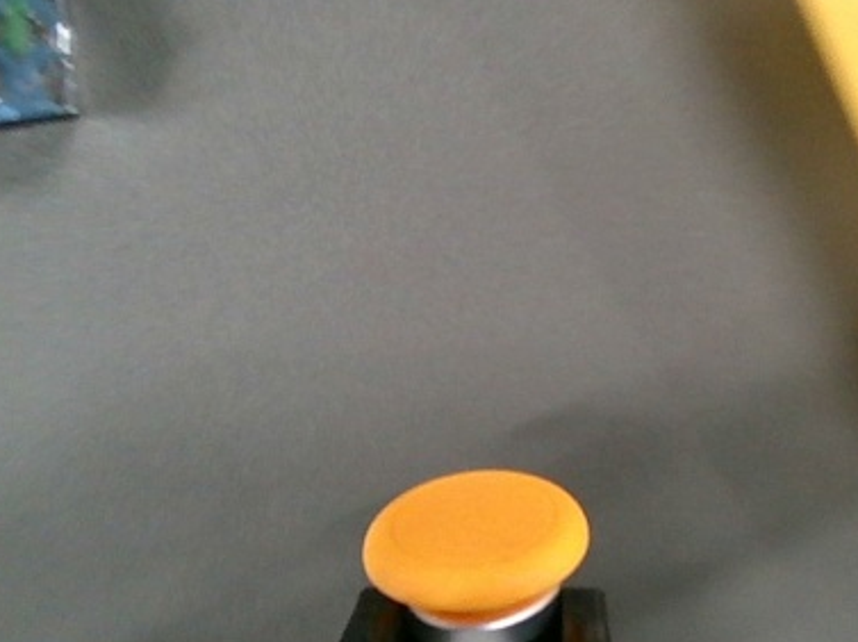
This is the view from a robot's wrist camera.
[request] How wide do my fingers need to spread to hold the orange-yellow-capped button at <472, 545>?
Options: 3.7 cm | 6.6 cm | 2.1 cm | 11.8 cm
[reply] 3.7 cm
